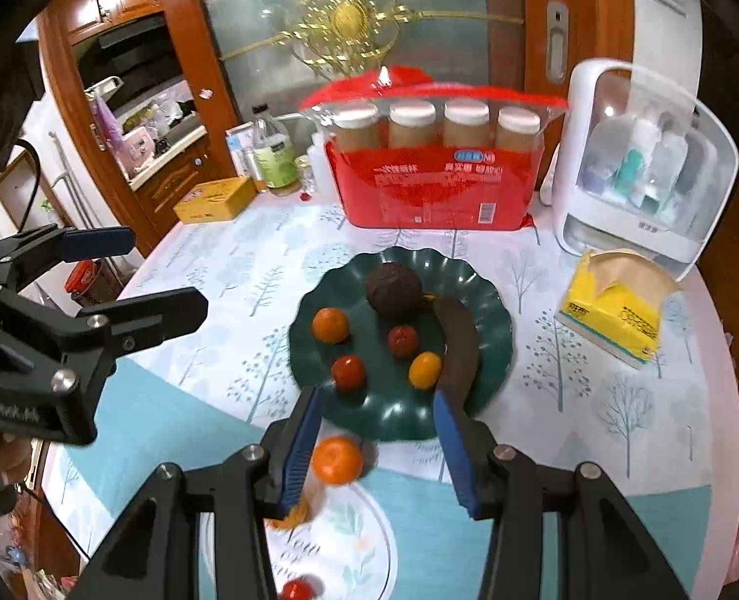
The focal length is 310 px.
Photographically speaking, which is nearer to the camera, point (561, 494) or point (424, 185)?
point (561, 494)

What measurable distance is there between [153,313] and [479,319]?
30.6cm

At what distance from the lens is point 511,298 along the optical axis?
0.35 metres

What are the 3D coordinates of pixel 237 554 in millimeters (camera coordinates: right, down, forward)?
(-29, 53, 42)

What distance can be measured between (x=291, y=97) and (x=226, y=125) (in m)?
0.18

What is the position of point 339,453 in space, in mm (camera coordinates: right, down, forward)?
(-27, 130, 233)

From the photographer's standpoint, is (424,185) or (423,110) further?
(424,185)

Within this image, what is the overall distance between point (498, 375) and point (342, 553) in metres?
0.23

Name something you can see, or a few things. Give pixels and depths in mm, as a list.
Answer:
- white leaf-patterned plate (356, 534): 212 mm
- blurred orange (337, 460): 229 mm
- dark green scalloped plate (495, 321): 309 mm

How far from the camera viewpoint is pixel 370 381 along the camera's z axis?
304 mm

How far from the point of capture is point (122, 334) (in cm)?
7.5

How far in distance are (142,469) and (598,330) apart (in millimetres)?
587

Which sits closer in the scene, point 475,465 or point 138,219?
point 475,465

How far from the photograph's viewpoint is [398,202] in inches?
16.05

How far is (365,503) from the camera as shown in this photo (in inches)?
9.09

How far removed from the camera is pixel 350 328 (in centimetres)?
34.7

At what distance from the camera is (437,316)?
0.32 metres

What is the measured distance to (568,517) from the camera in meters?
0.05
